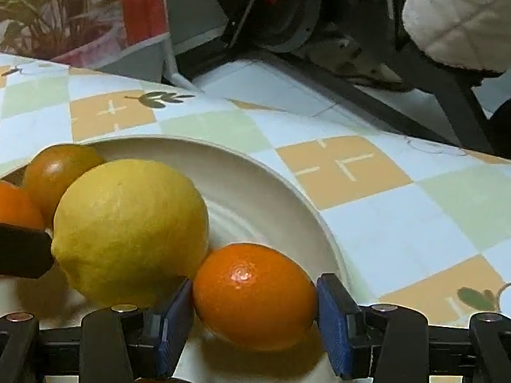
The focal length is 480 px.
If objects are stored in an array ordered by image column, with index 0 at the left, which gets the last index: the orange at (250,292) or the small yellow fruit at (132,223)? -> The orange
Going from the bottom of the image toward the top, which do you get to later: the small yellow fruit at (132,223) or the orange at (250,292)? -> The small yellow fruit
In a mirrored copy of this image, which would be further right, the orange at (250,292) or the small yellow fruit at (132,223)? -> The small yellow fruit
